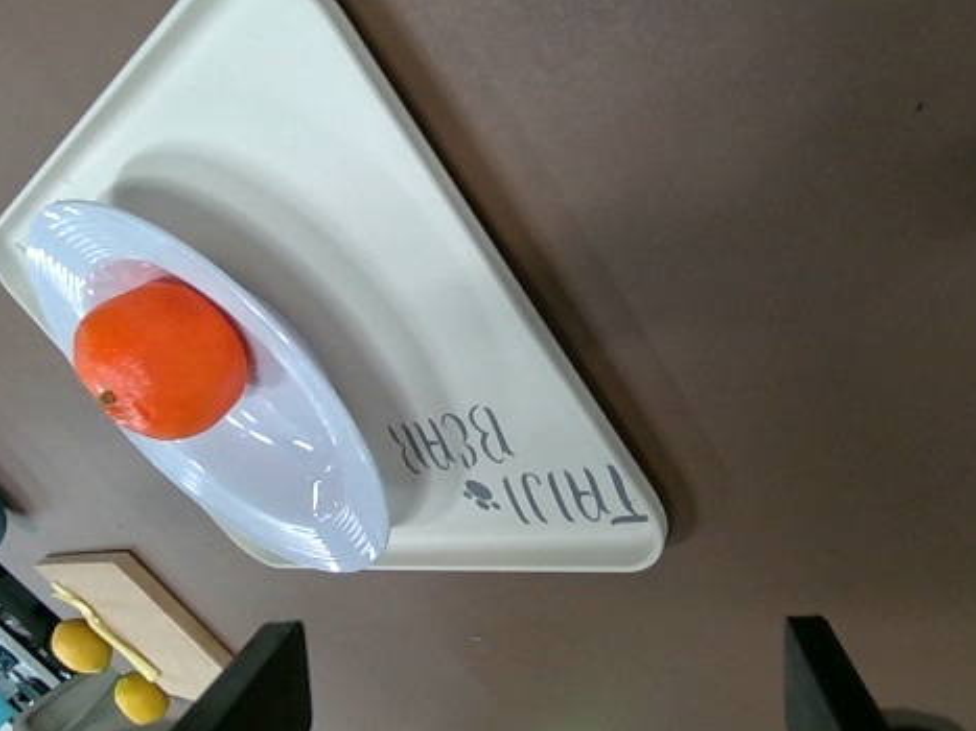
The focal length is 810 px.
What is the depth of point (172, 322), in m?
0.362
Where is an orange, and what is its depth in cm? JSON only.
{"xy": [159, 354], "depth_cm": 35.6}
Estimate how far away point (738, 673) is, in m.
0.368
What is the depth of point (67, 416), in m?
0.625
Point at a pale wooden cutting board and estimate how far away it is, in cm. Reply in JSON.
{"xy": [111, 581], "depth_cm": 82.5}
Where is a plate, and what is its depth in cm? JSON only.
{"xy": [285, 468], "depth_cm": 44.4}
